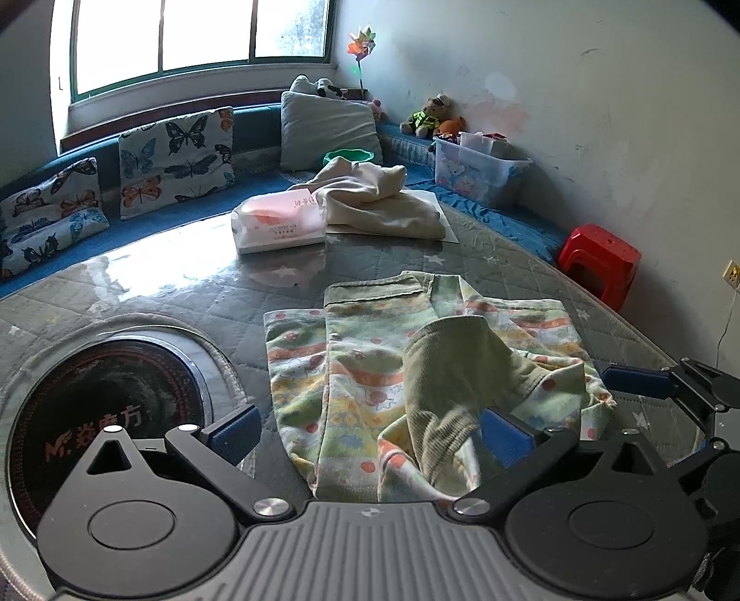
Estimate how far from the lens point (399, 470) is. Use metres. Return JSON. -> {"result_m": 0.14}
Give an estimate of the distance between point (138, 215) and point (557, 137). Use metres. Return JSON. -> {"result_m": 1.99}
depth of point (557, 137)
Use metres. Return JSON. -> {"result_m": 1.25}
